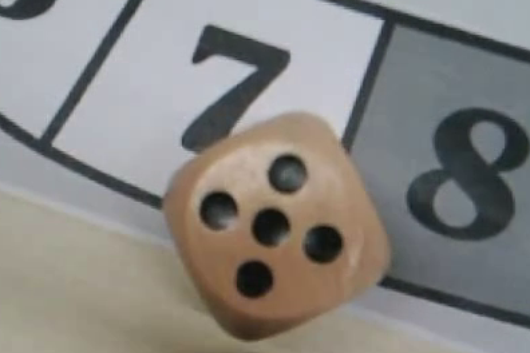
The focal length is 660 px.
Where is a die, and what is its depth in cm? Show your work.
Location: (277, 230)
Endpoints: (230, 137), (318, 313)
Size in the image = sqrt((318 - 230)^2 + (313 - 137)^2) = 197 px
Real size: about 2.9 cm
Depth = focal length * real size / size in the image = 660 * 2.9 / 197 = 9.7 cm
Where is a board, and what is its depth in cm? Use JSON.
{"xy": [509, 161], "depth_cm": 12.1}
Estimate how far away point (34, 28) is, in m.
0.125
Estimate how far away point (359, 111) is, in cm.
12.2
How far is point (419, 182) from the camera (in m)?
0.122
